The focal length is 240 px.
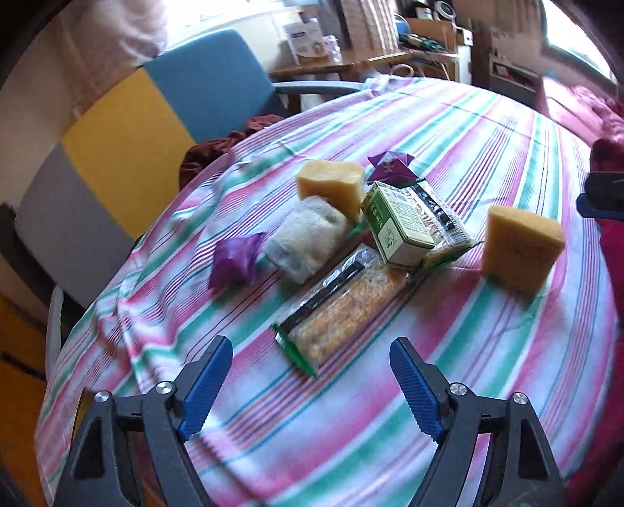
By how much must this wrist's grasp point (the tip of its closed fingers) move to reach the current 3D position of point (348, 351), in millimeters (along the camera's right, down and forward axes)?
(28, 22, 35)

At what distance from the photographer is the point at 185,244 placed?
27.9cm

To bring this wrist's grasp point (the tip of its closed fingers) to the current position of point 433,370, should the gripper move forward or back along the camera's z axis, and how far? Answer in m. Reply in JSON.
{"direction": "back", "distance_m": 0.050}

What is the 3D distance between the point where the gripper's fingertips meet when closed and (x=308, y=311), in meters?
0.04

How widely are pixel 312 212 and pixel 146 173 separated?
2.403ft

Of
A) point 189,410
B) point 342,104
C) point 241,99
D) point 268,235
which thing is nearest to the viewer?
point 189,410

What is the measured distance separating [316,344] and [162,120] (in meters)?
0.82

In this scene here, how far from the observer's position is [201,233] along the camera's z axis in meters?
0.27

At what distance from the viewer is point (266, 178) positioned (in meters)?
0.31

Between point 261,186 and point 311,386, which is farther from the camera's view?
point 261,186

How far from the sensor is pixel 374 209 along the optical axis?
0.612 feet

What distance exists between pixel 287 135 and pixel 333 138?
0.248 feet

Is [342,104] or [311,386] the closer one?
[311,386]

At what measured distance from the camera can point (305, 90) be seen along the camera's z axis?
0.64 meters

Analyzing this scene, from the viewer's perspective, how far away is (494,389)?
0.12m

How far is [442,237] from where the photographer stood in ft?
0.55

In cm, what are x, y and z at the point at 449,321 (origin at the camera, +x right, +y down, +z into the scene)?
(10.4, 3.6, 15.5)

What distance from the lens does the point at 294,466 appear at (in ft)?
0.41

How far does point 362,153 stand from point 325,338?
257 millimetres

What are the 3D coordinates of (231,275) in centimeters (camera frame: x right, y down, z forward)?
(-7.2, 0.2, 21.0)

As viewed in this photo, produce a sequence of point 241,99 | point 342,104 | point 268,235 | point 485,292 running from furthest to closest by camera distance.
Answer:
point 241,99 > point 342,104 > point 268,235 > point 485,292

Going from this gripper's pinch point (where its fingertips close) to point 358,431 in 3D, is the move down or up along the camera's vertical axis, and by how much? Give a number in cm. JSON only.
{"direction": "down", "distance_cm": 7.0}

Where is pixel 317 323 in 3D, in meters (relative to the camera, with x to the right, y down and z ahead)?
(0.005, 0.034, 0.163)

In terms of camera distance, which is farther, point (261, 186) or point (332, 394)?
point (261, 186)

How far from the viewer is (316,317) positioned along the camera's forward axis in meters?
0.17

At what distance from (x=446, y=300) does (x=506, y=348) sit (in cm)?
6.4

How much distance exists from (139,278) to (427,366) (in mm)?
345
